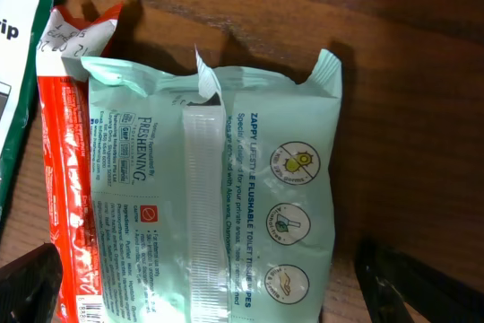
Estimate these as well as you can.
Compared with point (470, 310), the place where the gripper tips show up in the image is higher.
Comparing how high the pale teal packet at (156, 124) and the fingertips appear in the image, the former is higher.
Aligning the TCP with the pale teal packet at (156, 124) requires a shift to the left.
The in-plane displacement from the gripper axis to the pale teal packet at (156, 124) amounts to 1.3 cm left and 4.5 cm up.
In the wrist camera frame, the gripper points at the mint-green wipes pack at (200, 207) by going up.
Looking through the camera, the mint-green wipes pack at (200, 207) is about 8.3 cm away.
